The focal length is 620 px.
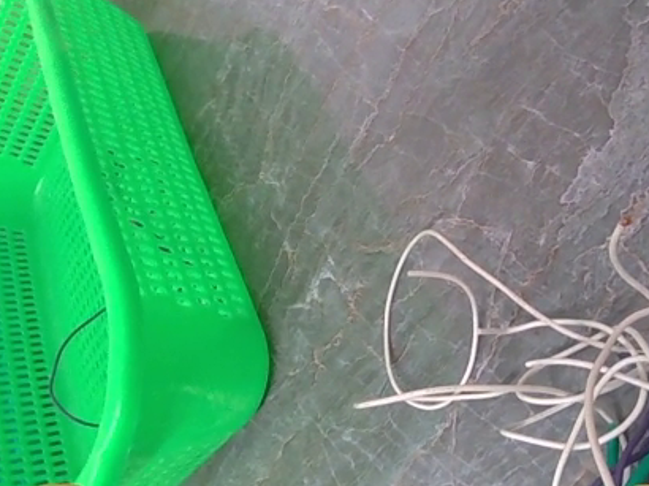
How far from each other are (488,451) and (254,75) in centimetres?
23.1

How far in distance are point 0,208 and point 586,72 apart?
18.18 inches

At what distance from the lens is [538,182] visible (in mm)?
212

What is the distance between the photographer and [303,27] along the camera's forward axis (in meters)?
0.318

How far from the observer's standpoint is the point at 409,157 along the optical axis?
0.255m

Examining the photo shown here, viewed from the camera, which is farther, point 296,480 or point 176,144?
point 176,144

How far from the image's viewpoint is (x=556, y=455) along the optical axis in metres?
0.192

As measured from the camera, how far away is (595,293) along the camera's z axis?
19.2 cm

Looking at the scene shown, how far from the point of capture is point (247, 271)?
0.320 meters

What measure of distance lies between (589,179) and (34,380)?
1.269ft

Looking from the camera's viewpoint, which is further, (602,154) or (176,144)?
(176,144)

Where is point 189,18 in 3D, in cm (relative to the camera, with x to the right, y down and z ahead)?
(-8.5, -14.1, 40.3)

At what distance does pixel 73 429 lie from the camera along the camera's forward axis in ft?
1.361

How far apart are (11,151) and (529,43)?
1.400ft

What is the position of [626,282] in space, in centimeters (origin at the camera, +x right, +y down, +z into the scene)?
(9.3, 1.2, 18.5)

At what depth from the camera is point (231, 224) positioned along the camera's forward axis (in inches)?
13.25

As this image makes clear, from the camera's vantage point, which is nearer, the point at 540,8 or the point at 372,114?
the point at 540,8

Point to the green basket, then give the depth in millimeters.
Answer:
(159,209), 288 millimeters
